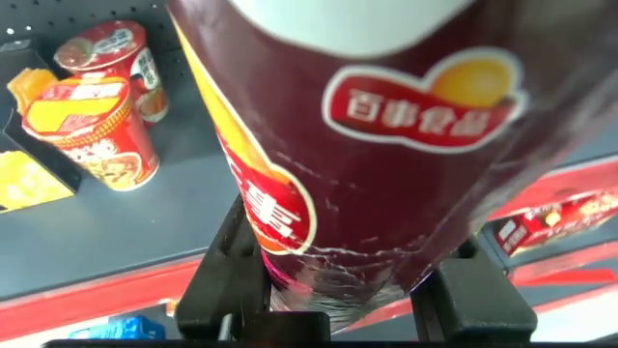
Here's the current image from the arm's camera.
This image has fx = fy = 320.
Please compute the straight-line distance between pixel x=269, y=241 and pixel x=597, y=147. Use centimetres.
45.9 cm
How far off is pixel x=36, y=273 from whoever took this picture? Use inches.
12.4 in
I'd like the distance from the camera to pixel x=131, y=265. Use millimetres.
317 mm
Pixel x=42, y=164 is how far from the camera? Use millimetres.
334 mm
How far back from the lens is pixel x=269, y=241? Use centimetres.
6.5 cm
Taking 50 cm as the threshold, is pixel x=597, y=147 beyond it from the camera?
no
